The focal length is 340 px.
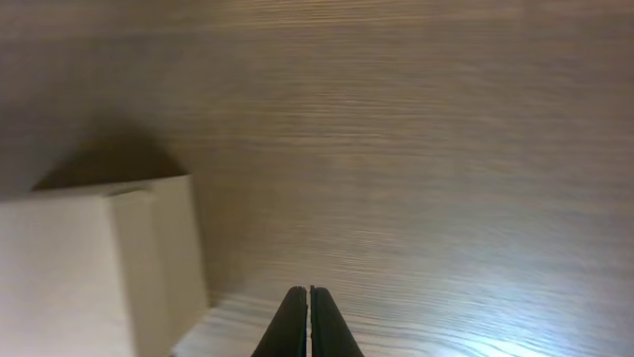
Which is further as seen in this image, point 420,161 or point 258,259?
point 258,259

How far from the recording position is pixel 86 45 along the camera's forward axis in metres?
0.323

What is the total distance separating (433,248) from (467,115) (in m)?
0.110

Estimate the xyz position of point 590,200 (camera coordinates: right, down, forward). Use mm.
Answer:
(206, 16, 260)

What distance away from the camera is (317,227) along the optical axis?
301mm

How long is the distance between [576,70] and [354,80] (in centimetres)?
16.2

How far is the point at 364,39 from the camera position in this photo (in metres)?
0.276

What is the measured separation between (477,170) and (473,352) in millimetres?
153

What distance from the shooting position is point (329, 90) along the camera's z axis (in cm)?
28.6

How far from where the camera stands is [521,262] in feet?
0.900

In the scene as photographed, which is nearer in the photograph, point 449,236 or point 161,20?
point 449,236

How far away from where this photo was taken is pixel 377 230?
29.2 centimetres

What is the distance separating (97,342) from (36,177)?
0.220 meters

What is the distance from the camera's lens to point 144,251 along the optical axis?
244 mm

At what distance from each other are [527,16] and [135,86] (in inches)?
13.18

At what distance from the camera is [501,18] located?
0.257 metres

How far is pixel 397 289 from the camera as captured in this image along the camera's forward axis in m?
0.295

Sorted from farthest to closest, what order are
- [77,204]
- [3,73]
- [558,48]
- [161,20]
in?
[3,73], [161,20], [558,48], [77,204]

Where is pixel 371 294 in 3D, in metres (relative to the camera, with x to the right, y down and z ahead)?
(0.047, 0.101, 0.299)

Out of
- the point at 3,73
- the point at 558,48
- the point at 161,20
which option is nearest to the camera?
the point at 558,48

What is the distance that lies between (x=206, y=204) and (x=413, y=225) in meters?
0.187

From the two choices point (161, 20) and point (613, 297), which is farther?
point (161, 20)

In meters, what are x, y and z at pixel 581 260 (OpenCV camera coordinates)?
(0.204, 0.063, 0.266)
